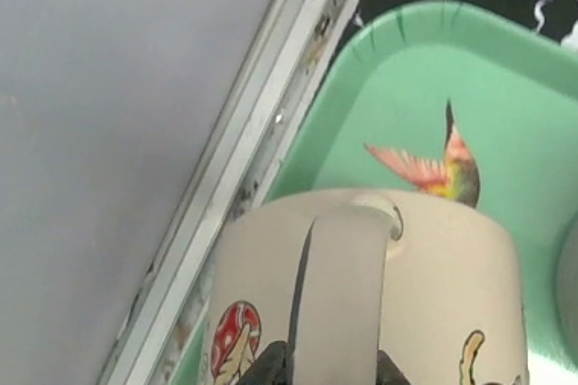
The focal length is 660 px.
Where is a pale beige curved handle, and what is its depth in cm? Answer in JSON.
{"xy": [335, 318], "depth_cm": 12.0}
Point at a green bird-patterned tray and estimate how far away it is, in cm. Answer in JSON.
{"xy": [558, 120], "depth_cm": 26.6}
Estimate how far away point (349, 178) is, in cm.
27.9
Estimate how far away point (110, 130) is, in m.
0.24
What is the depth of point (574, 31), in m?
0.27
